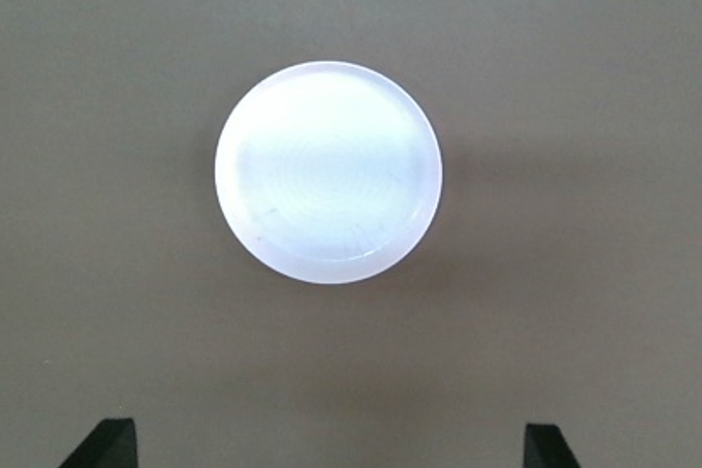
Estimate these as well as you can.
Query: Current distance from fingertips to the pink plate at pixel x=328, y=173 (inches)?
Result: Roughly 15.7 in
